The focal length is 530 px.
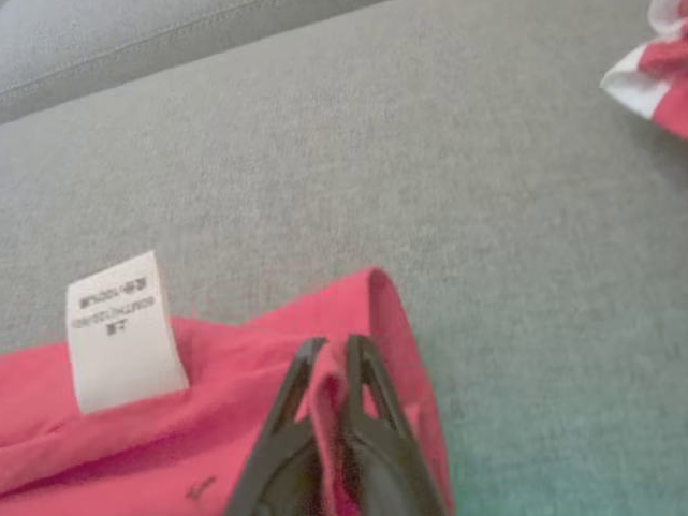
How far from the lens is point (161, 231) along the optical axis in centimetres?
21.8

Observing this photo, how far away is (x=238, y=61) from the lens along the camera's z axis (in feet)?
1.066

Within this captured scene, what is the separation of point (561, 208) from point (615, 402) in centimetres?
6.7

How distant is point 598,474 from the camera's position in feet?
0.400

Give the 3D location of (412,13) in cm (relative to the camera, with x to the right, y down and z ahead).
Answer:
(3.7, -13.2, 30.1)

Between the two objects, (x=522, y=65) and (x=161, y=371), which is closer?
(x=161, y=371)

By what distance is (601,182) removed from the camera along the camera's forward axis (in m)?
0.177

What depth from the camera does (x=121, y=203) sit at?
0.792 ft

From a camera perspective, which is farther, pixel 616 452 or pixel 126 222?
pixel 126 222

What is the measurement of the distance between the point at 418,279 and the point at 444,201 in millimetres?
34

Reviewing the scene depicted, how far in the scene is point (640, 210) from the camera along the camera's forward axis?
16.6 centimetres

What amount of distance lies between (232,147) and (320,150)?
46 mm

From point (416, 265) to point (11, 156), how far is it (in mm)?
275

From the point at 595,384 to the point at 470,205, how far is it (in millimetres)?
73

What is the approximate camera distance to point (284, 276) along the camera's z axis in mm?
184

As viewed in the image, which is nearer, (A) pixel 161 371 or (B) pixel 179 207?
(A) pixel 161 371

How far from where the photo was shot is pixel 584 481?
12.2 cm

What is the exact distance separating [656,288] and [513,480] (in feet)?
0.224

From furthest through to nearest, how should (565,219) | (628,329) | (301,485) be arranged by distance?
(565,219) → (628,329) → (301,485)

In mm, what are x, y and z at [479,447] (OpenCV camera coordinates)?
(35, 49, 132)

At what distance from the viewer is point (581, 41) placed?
0.768 feet

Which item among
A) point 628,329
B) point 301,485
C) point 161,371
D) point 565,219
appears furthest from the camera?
point 565,219

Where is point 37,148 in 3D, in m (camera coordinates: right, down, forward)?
(-0.182, -0.065, 0.314)
